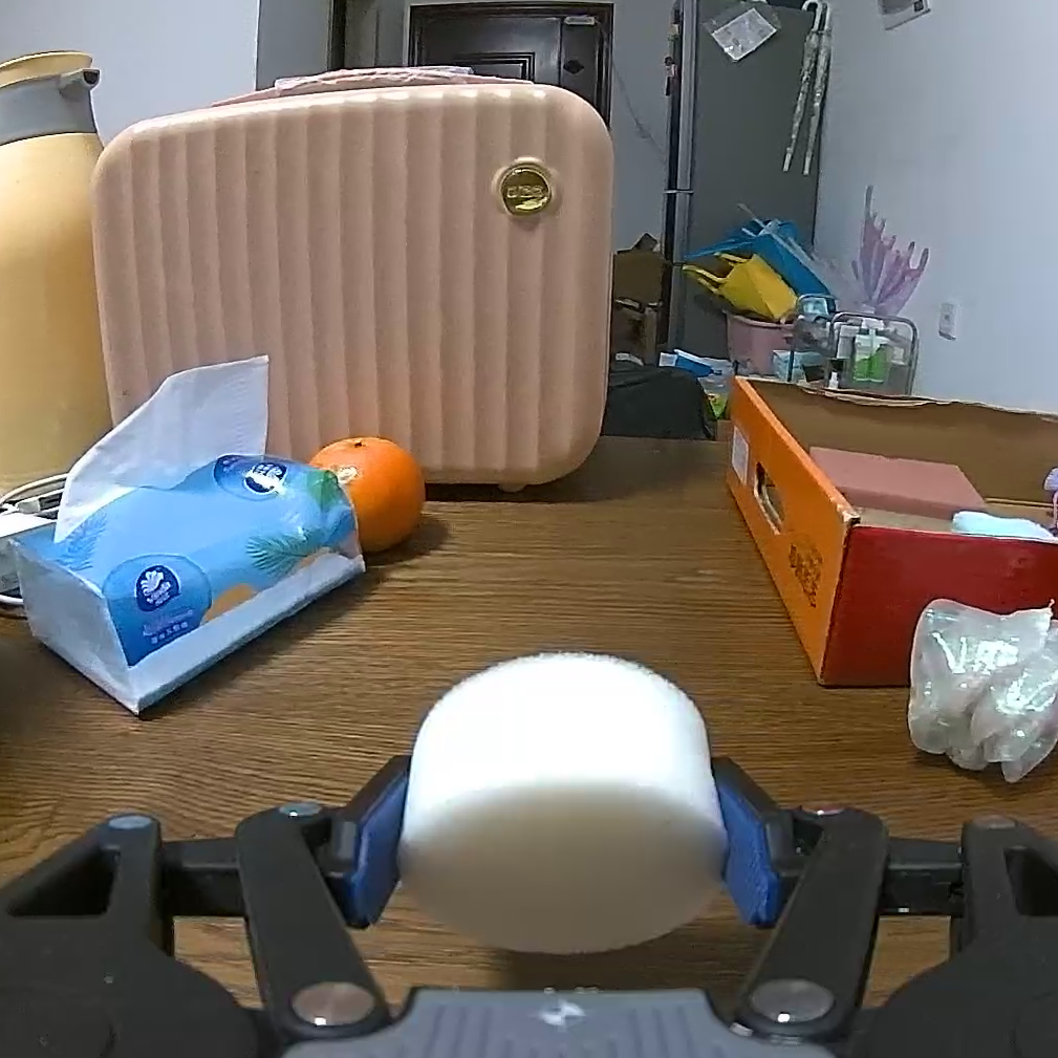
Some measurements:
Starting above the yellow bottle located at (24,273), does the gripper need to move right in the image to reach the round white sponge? Yes.
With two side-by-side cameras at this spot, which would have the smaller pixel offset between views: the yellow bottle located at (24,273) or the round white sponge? The yellow bottle.
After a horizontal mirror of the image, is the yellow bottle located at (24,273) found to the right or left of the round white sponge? Right.
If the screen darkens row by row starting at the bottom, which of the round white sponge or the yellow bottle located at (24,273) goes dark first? The round white sponge.
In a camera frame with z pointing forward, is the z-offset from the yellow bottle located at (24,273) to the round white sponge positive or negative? Negative.
